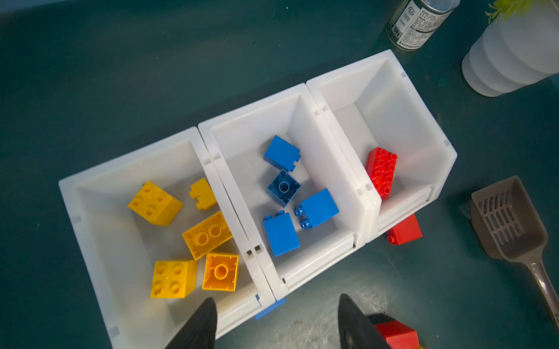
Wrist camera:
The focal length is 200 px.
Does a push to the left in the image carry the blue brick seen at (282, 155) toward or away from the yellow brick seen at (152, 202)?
toward
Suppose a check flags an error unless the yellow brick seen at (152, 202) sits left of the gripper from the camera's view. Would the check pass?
yes
